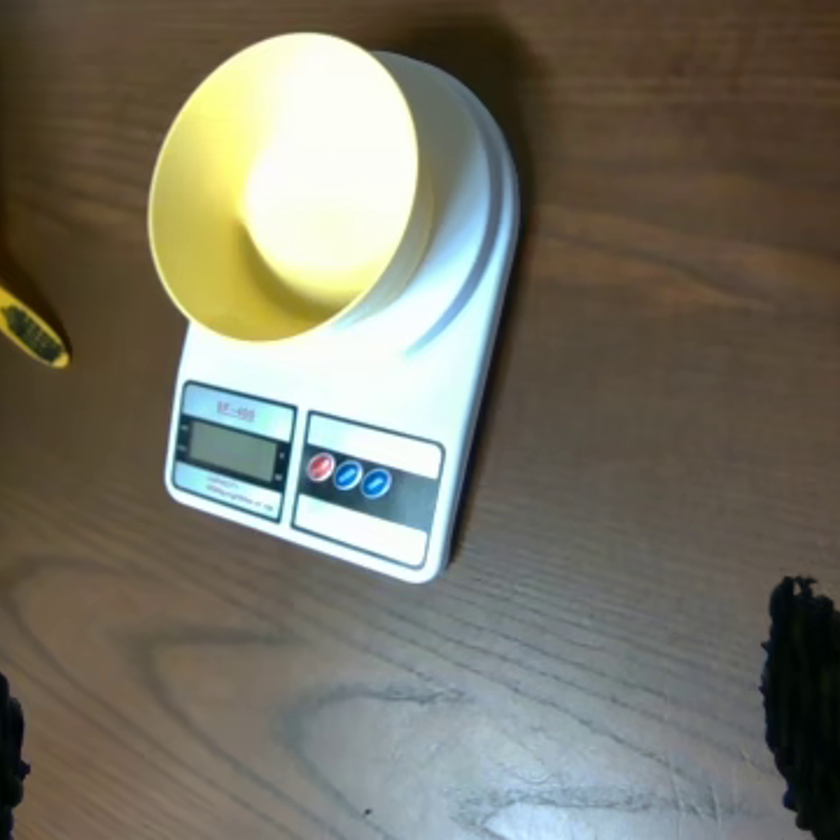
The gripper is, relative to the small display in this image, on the right.
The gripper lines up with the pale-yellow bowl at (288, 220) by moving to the left.
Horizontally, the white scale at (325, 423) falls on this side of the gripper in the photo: left
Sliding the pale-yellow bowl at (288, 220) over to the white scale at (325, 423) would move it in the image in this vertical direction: down.
